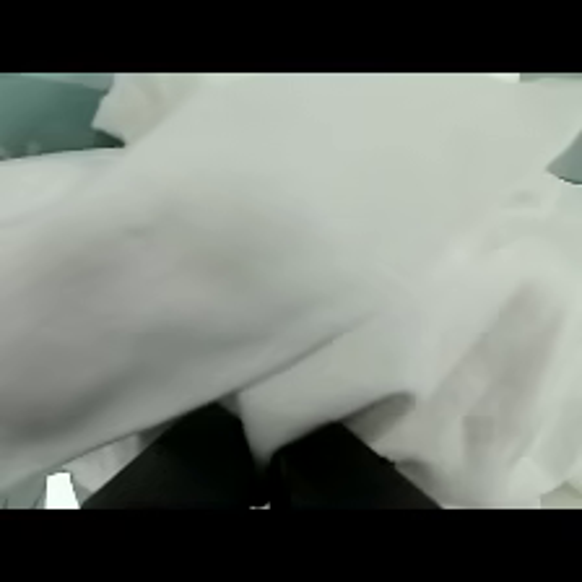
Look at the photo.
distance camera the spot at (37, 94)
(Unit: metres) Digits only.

0.154

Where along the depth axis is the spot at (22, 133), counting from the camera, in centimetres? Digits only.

15.3

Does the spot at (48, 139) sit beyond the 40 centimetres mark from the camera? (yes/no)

no

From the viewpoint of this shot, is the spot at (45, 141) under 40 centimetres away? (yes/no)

yes

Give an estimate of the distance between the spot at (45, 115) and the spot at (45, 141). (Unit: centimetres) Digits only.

0.6

